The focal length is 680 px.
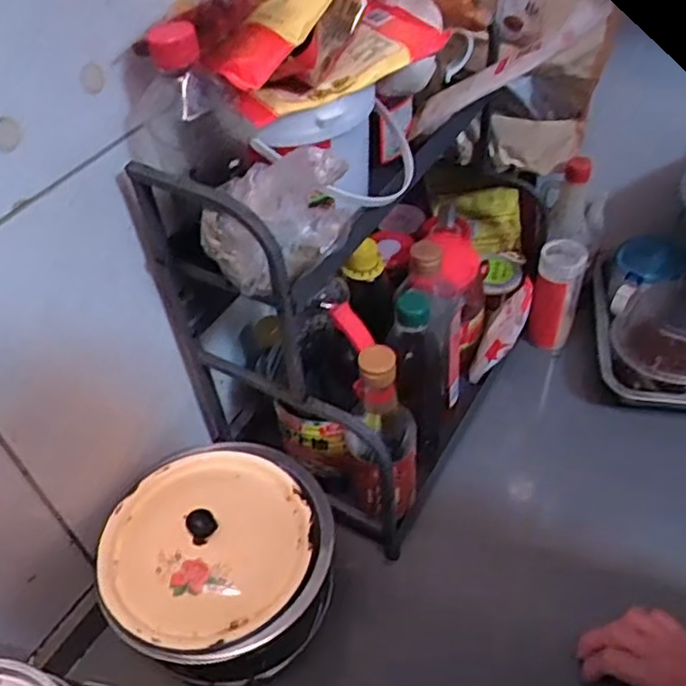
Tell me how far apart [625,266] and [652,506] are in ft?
0.954

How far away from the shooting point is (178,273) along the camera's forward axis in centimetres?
57.7

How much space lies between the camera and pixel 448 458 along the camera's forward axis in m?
0.800

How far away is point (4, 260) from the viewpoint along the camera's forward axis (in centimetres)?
56.1

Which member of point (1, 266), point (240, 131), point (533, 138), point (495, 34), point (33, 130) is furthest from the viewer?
point (533, 138)

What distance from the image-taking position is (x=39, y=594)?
60.2cm

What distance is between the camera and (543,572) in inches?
27.67

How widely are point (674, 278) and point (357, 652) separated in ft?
1.815

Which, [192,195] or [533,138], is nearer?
[192,195]

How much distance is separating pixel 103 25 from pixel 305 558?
450 mm

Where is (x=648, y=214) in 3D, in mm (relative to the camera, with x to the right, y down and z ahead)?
(360, -151, 806)

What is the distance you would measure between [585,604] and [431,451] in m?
0.220

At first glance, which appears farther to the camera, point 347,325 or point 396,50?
point 347,325

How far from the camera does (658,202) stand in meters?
0.804

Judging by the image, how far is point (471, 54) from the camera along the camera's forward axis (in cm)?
71.2

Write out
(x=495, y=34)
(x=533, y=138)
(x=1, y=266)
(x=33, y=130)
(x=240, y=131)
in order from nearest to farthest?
(x=33, y=130), (x=240, y=131), (x=1, y=266), (x=495, y=34), (x=533, y=138)

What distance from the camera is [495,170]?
788 millimetres

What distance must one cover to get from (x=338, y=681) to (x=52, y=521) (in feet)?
1.014

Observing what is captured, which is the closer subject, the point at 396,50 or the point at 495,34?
the point at 396,50

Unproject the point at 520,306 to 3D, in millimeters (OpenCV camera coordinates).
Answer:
(201, -41, 773)

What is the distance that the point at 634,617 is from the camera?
0.618 m

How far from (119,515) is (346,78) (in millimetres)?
425

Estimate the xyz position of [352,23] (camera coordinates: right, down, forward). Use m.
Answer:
(0.008, -0.256, 0.547)
